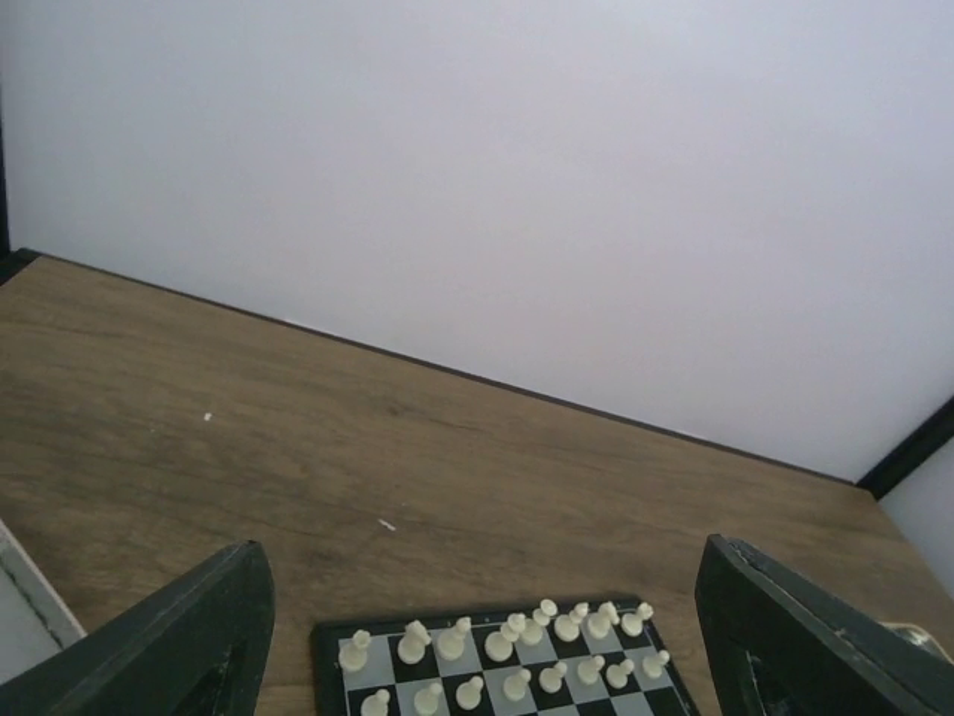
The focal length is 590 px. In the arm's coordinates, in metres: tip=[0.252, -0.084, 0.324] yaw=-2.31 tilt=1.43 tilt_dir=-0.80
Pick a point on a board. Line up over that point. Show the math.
Board: at (339, 689)
Spot straight below the gripper: below the image
Gap right in the image ≈ 0.022 m
Gap up in the image ≈ 0.126 m
Image right, in the arm's axes = (cos(yaw), sin(yaw)) = (cos(-2.31), sin(-2.31)) = (-0.674, -0.739)
Image up, in the arm's axes = (-sin(yaw), cos(yaw)) = (0.739, -0.674)
Move = gap right × image right + gap up × image up = 0.022 × (-0.674, -0.739) + 0.126 × (0.739, -0.674) = (0.078, -0.101) m
Target = tip + move = (0.252, -0.084) + (0.078, -0.101) = (0.330, -0.185) m
Length of the move = √(0.078² + (-0.101)²) = 0.128 m
Already lined up (within 0.02 m)? 0.128 ≥ 0.02, so no
